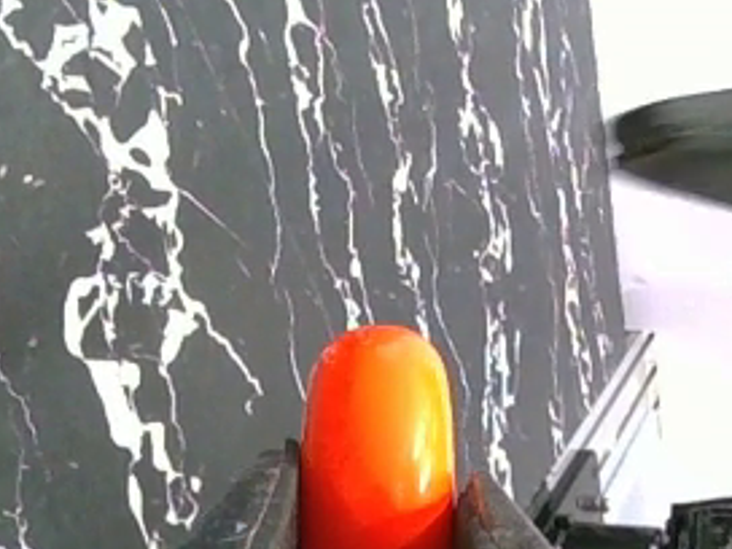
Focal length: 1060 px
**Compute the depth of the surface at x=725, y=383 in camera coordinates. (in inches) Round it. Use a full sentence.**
The camera sees the surface at x=725, y=383 at a depth of 32 in.

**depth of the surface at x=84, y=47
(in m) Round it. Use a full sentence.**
Relative to the camera, the surface at x=84, y=47 sits at a depth of 0.27 m.

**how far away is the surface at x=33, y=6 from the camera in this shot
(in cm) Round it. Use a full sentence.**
The surface at x=33, y=6 appears at a camera distance of 26 cm.

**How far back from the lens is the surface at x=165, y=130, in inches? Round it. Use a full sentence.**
Along the camera's viewing axis, the surface at x=165, y=130 is 12 in out.

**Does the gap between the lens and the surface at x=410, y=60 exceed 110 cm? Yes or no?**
no

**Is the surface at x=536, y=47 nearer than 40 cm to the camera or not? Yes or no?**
no

